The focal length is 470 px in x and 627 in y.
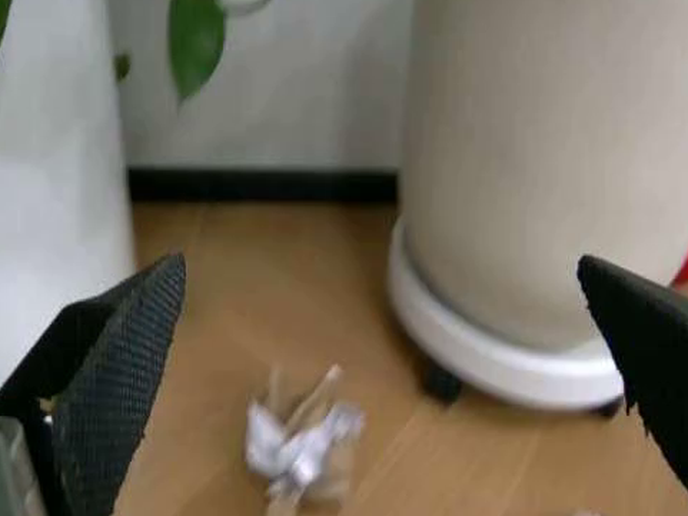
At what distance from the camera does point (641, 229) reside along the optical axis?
476 mm

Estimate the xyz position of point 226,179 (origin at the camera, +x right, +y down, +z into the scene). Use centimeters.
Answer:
(-25.0, -12.5, 98.2)

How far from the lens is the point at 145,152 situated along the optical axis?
0.938 metres

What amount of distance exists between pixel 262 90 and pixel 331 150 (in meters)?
0.172

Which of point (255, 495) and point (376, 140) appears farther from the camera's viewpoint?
point (376, 140)

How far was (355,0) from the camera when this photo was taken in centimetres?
89.5

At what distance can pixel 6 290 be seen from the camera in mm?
487

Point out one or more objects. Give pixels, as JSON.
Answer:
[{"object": "paper", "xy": [299, 449]}]

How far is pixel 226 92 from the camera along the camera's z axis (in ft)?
3.025

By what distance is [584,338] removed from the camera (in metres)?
0.556

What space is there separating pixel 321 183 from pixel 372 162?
11.8cm

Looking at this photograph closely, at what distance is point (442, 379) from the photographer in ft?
2.246

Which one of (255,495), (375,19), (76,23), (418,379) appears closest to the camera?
(76,23)

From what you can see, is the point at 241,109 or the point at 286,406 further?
the point at 241,109

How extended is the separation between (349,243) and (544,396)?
0.458m

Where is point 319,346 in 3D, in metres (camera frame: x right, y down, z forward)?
(-0.040, 0.107, 0.750)

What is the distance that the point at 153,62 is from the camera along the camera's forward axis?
87.7 cm

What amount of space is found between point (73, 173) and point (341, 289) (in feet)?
1.548
